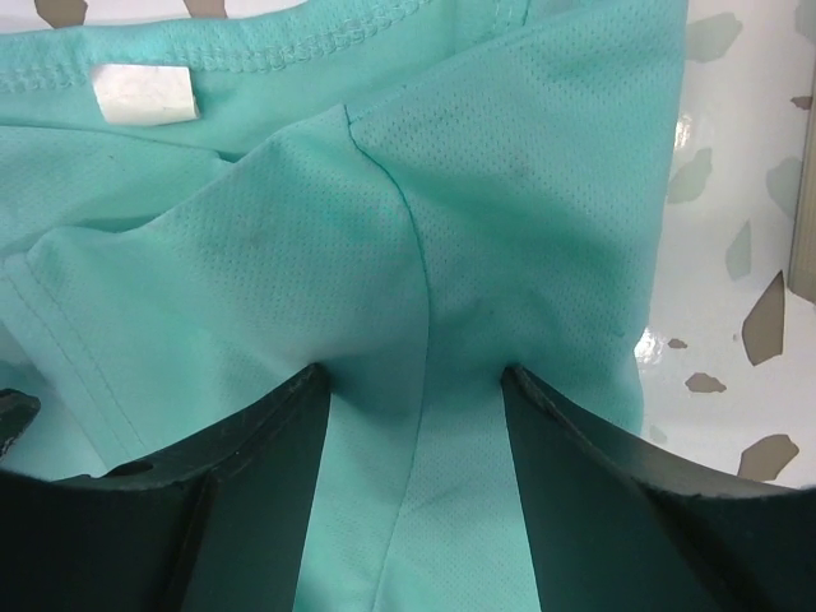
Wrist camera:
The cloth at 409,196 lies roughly 5 centimetres from the fingertips.
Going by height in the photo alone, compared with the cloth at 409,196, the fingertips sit lower.
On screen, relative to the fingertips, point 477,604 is lower.
